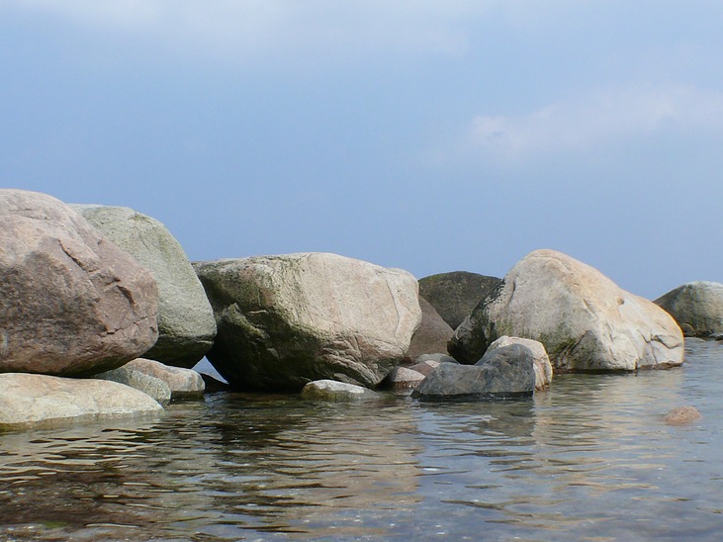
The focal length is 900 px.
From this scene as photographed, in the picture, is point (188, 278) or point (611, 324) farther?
point (611, 324)

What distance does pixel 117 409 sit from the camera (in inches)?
463

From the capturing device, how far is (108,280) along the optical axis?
12134 millimetres

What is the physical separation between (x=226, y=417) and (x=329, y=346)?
3.66 metres

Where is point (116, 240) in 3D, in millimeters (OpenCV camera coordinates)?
(-3970, -478, 14554)

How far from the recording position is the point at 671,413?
35.8 feet

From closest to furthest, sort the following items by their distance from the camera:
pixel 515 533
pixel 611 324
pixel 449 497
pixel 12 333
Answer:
pixel 515 533, pixel 449 497, pixel 12 333, pixel 611 324

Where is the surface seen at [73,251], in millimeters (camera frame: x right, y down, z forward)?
(-3761, -246, 11724)

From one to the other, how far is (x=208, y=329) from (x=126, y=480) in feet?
26.7

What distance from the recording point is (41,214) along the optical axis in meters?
12.0

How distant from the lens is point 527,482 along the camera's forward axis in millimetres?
7014

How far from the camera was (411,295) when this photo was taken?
16800mm

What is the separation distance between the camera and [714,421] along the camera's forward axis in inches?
418

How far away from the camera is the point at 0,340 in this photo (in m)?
11.2

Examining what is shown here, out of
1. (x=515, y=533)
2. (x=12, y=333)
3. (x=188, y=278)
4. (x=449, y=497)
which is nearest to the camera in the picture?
(x=515, y=533)

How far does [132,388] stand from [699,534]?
29.3ft

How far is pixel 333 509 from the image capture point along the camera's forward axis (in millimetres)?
6053

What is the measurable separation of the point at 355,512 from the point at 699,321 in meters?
28.2

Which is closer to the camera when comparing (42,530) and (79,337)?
(42,530)

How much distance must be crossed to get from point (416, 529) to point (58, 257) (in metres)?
7.51

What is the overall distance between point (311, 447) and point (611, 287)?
12.8 meters

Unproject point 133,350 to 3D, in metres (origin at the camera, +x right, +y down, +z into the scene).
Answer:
(-3.21, 1.12, 12.53)

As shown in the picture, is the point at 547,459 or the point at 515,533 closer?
the point at 515,533
